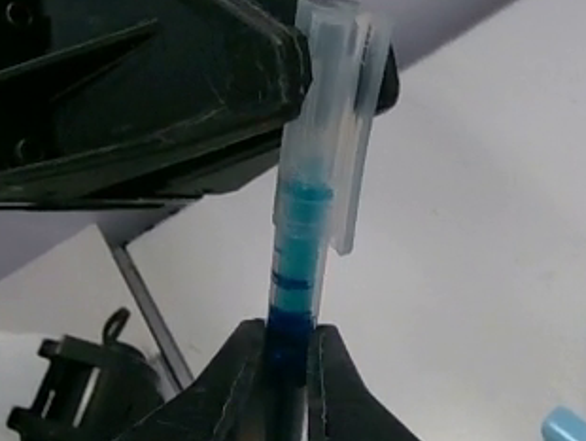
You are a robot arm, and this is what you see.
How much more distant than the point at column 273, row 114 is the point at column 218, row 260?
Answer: Approximately 55.5 centimetres.
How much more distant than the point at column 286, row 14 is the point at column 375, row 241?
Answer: Approximately 49.2 centimetres.
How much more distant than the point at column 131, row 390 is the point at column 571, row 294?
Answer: Approximately 8.3 centimetres.
